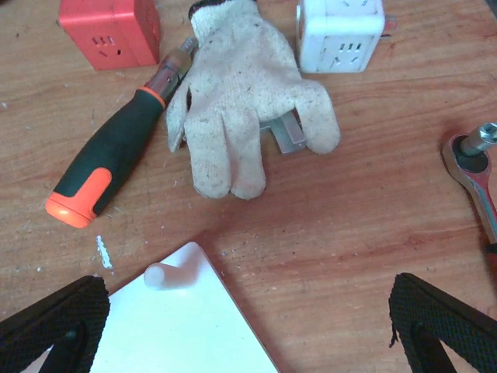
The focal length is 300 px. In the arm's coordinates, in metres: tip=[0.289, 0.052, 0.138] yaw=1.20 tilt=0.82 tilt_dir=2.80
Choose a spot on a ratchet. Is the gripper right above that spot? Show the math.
Ratchet: pixel (474, 163)
Spot straight below the gripper: (256, 292)
Gap right in the picture ≈ 0.162 m
Gap up in the picture ≈ 0.090 m
Picture right, in the arm's axes = (cos(yaw), sin(yaw)) = (cos(1.20), sin(1.20)) = (0.362, 0.932)
Picture up, in the arm's axes = (-sin(yaw), cos(yaw)) = (-0.932, 0.362)
Move = gap right × picture right + gap up × picture up = 0.162 × (0.362, 0.932) + 0.090 × (-0.932, 0.362) = (-0.025, 0.184) m
New position = tip + move = (0.289, 0.052) + (-0.025, 0.184) = (0.264, 0.236) m
Distance to move = √((-0.025)² + 0.184²) = 0.186 m
Lined up (within 0.02 m)? 0.186 ≥ 0.02, so no
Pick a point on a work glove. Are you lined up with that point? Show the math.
Work glove: pixel (241, 101)
Spot straight below the gripper: (256, 292)
Gap right in the picture ≈ -0.009 m
Gap up in the picture ≈ 0.126 m
Picture right, in the arm's axes = (cos(yaw), sin(yaw)) = (cos(1.20), sin(1.20)) = (0.362, 0.932)
Picture up, in the arm's axes = (-sin(yaw), cos(yaw)) = (-0.932, 0.362)
Move = gap right × picture right + gap up × picture up = -0.009 × (0.362, 0.932) + 0.126 × (-0.932, 0.362) = (-0.121, 0.037) m
New position = tip + move = (0.289, 0.052) + (-0.121, 0.037) = (0.168, 0.089) m
Distance to move = √((-0.121)² + 0.037²) = 0.127 m
Lined up (within 0.02 m)? 0.127 ≥ 0.02, so no
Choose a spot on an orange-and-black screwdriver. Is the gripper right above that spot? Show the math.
Orange-and-black screwdriver: pixel (116, 155)
Spot straight below the gripper: (256, 292)
Gap right in the picture ≈ -0.100 m
Gap up in the picture ≈ 0.092 m
Picture right, in the arm's axes = (cos(yaw), sin(yaw)) = (cos(1.20), sin(1.20)) = (0.362, 0.932)
Picture up, in the arm's axes = (-sin(yaw), cos(yaw)) = (-0.932, 0.362)
Move = gap right × picture right + gap up × picture up = -0.100 × (0.362, 0.932) + 0.092 × (-0.932, 0.362) = (-0.122, -0.060) m
New position = tip + move = (0.289, 0.052) + (-0.122, -0.060) = (0.167, -0.008) m
Distance to move = √((-0.122)² + (-0.060)²) = 0.136 m
Lined up (within 0.02 m)? 0.136 ≥ 0.02, so no
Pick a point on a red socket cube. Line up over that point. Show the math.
Red socket cube: pixel (109, 31)
Spot straight below the gripper: (256, 292)
Gap right in the picture ≈ -0.115 m
Gap up in the picture ≈ 0.193 m
Picture right, in the arm's axes = (cos(yaw), sin(yaw)) = (cos(1.20), sin(1.20)) = (0.362, 0.932)
Picture up, in the arm's axes = (-sin(yaw), cos(yaw)) = (-0.932, 0.362)
Move = gap right × picture right + gap up × picture up = -0.115 × (0.362, 0.932) + 0.193 × (-0.932, 0.362) = (-0.222, -0.037) m
New position = tip + move = (0.289, 0.052) + (-0.222, -0.037) = (0.067, 0.015) m
Distance to move = √((-0.222)² + (-0.037)²) = 0.225 m
Lined up to begin with (within 0.02 m)? 0.225 ≥ 0.02, so no
